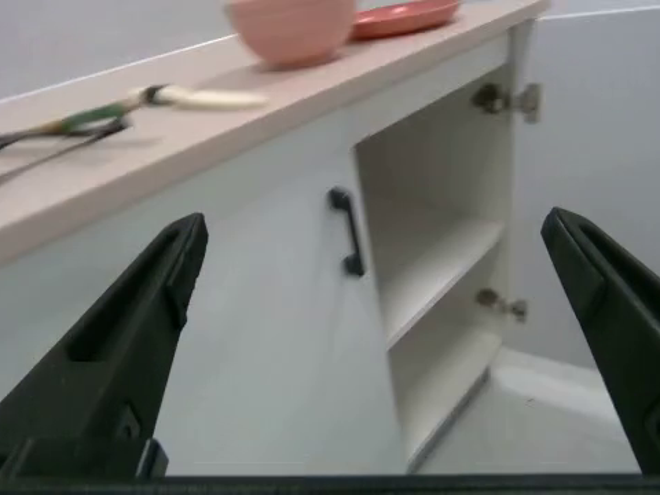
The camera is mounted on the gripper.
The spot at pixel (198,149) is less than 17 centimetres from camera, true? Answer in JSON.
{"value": false}
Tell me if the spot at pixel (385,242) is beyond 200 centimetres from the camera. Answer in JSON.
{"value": false}
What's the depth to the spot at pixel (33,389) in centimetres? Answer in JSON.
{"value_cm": 7.7}
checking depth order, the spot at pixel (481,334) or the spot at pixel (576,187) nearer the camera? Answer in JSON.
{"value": "spot at pixel (576,187)"}
